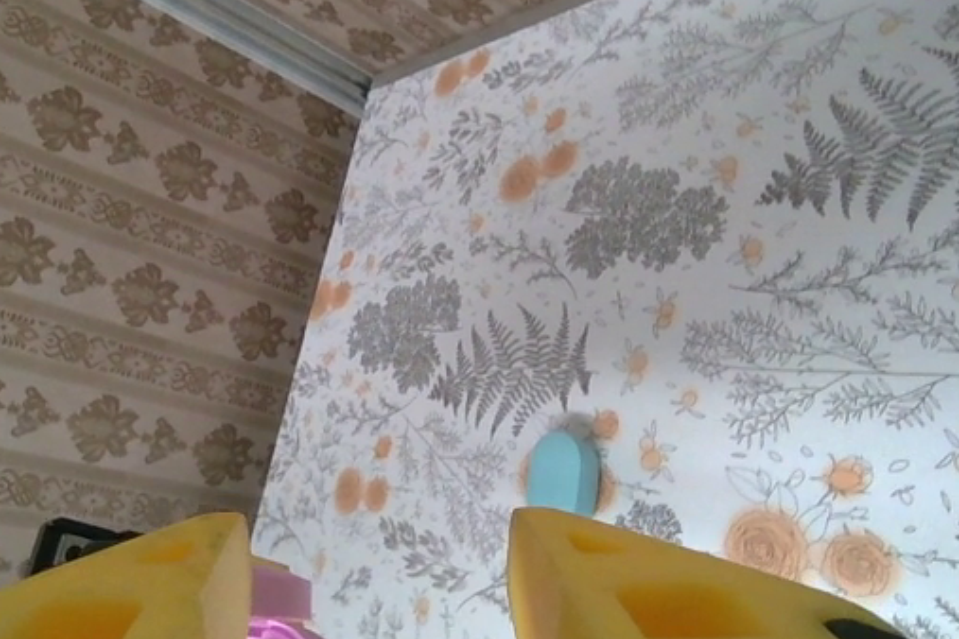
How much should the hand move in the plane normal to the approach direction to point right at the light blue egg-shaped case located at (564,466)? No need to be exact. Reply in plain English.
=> It's 12 centimetres right and 23 centimetres down in the gripper's frame.
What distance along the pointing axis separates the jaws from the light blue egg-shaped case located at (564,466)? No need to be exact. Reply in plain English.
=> I'd say 28 centimetres.
